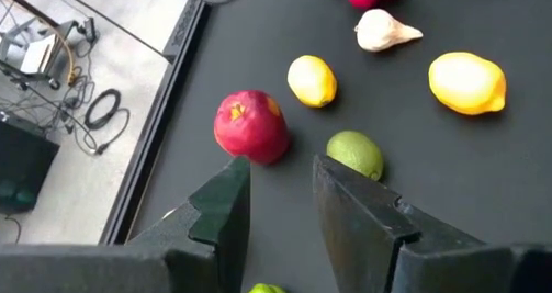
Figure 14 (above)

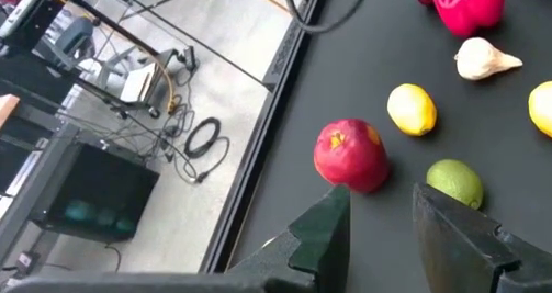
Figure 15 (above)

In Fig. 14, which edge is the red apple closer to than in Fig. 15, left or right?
Left

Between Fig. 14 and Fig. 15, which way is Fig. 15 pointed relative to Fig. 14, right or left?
Left

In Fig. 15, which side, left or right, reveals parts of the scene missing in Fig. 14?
Left

